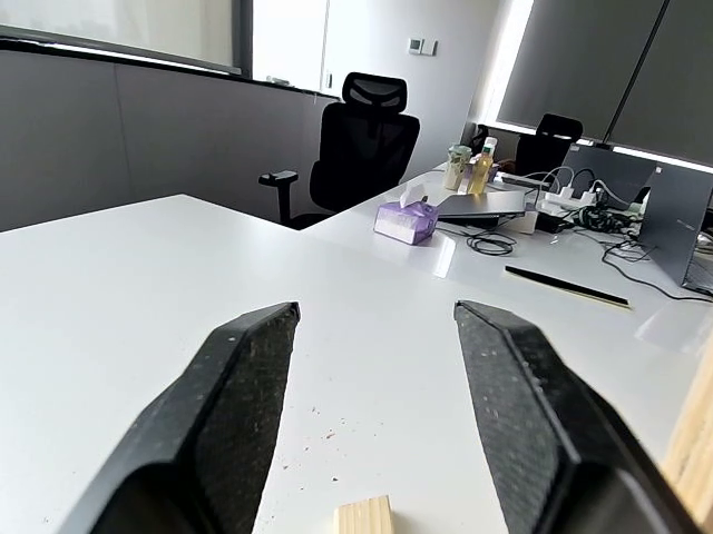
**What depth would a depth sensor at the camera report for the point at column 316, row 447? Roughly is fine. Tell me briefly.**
0.26 metres.

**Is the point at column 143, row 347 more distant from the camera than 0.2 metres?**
yes

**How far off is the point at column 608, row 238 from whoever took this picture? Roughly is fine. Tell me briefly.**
1.01 metres or so.

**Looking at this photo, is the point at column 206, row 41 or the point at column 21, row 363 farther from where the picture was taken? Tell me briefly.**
The point at column 206, row 41 is the more distant one.

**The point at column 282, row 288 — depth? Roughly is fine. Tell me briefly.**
Estimated at 0.45 metres.

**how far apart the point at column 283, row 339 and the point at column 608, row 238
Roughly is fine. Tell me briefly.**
My estimate is 1.19 metres.

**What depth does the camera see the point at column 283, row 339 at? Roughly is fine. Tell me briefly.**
0.09 metres from the camera.

